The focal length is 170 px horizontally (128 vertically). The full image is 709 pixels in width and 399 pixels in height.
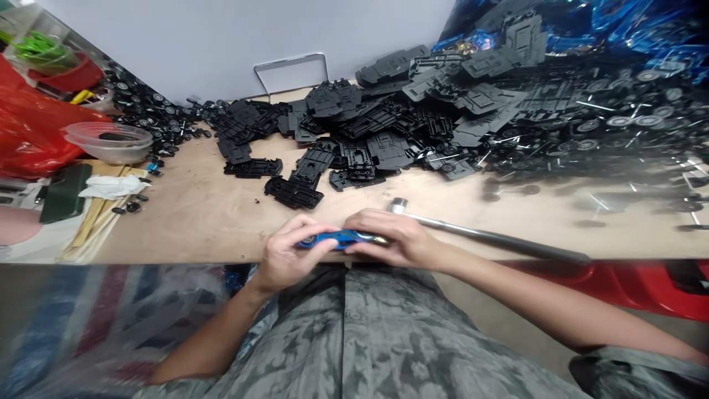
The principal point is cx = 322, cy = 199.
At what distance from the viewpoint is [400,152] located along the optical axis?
0.280 metres

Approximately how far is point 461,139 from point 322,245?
311 mm

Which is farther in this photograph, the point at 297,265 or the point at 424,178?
the point at 424,178

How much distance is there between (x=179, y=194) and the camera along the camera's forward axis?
371 mm

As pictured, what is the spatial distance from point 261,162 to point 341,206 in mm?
207

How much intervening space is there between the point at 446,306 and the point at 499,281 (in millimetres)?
145

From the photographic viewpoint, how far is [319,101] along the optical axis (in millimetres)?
336

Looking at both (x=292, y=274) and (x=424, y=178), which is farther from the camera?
(x=424, y=178)

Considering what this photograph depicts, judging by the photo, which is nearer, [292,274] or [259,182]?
[292,274]

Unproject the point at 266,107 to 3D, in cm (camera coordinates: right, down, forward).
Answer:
(-13.1, -28.5, 40.3)

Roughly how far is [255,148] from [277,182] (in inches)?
5.11

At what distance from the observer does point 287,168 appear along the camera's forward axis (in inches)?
13.80

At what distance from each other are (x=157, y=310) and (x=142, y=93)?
1317mm

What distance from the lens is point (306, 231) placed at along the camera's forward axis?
0.217 metres

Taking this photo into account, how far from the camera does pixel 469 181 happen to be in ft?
0.966

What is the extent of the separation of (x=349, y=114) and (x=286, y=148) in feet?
0.489

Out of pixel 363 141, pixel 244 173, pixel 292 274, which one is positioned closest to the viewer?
pixel 292 274

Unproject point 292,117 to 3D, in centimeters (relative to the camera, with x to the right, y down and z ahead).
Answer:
(-6.0, -21.2, 34.0)

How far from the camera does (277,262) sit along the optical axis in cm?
20.5

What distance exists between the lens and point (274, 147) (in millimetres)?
372

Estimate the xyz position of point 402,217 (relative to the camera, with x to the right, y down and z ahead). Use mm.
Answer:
(97, 31, 211)

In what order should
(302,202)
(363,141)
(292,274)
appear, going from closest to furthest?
(292,274) → (302,202) → (363,141)

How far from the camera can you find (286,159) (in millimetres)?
358
